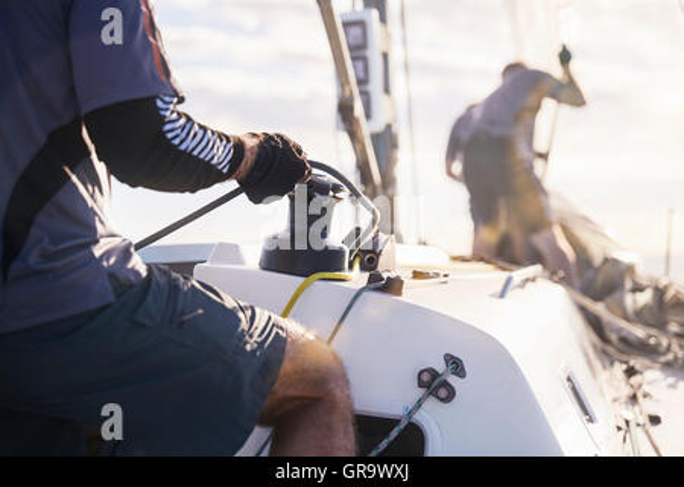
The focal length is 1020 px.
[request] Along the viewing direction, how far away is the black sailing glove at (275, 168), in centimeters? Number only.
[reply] 152.3
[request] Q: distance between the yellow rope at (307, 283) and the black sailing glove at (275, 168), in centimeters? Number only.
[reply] 31.5
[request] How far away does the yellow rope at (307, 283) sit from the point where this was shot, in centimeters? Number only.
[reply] 177.7
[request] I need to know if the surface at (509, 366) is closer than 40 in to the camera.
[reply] No
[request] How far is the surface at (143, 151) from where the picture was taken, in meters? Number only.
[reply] 1.360
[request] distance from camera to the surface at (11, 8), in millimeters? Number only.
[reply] 1307
